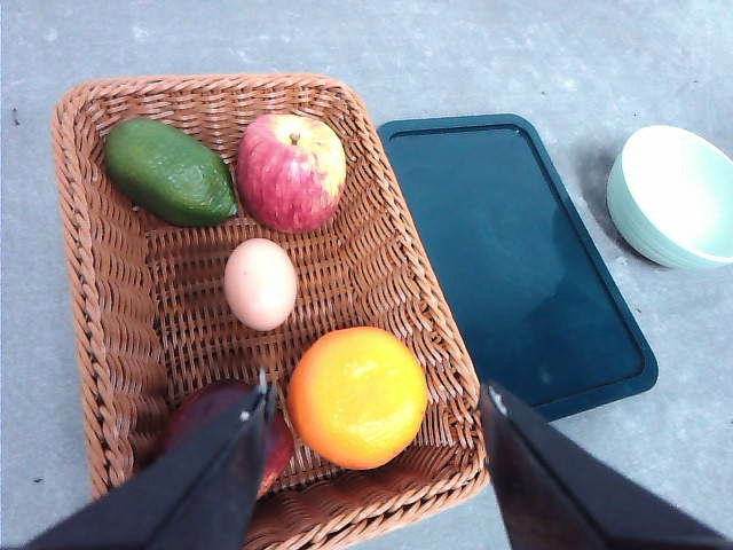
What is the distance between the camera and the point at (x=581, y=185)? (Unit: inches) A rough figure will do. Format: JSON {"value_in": 19}
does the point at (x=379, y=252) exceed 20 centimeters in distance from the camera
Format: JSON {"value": true}
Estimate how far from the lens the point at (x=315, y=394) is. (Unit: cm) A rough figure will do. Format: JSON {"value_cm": 27}
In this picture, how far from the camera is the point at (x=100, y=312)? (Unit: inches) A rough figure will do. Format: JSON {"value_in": 10}
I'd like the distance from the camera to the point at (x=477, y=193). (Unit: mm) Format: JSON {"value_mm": 448}
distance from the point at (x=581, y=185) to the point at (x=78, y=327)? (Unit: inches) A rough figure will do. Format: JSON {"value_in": 17}
